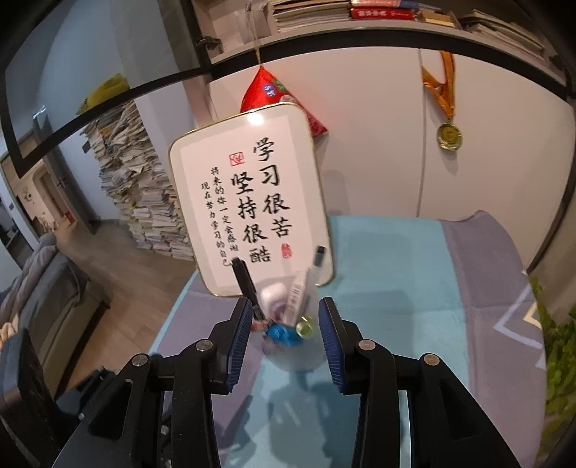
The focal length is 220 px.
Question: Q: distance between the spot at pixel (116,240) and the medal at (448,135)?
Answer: About 2536 mm apart.

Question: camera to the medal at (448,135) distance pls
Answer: The depth is 343 mm.

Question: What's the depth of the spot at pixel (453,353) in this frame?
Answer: It's about 181 mm away.

